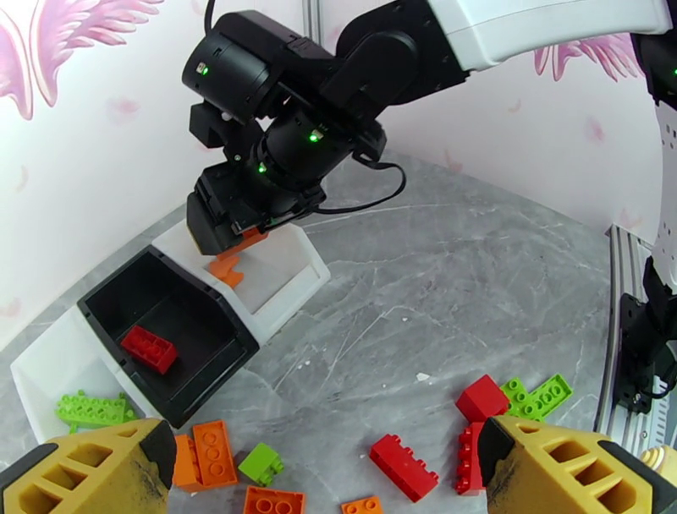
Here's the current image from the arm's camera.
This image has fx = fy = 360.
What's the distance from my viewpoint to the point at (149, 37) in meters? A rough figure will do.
It's roughly 0.42m from the lens.

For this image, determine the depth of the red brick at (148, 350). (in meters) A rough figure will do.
0.34m.

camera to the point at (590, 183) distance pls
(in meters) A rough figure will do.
0.52m from the camera.

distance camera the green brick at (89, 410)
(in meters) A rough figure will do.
It's 0.29m away.

